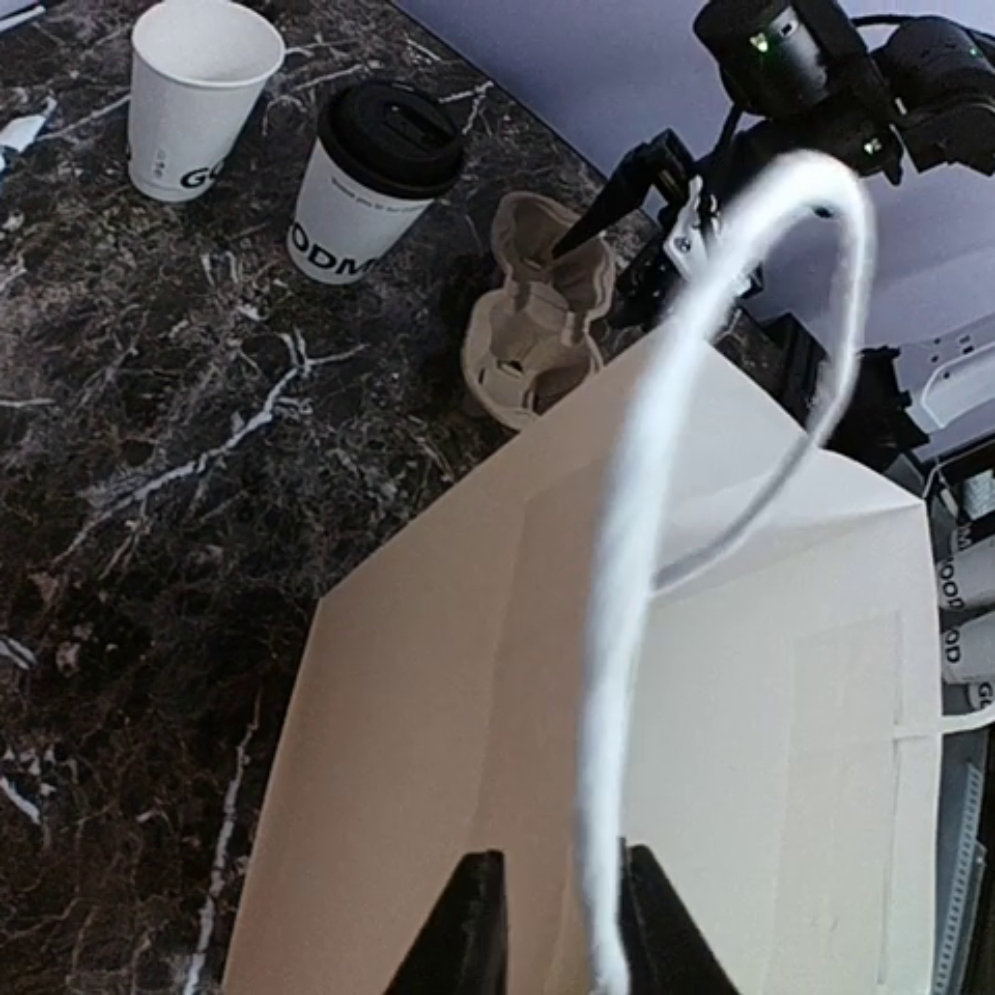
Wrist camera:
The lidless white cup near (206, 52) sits 0.304 m from the camera.
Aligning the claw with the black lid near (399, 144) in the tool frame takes 0.079 m left and 0.121 m up.
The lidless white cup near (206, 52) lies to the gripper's left.
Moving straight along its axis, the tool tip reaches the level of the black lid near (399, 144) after 0.323 m.
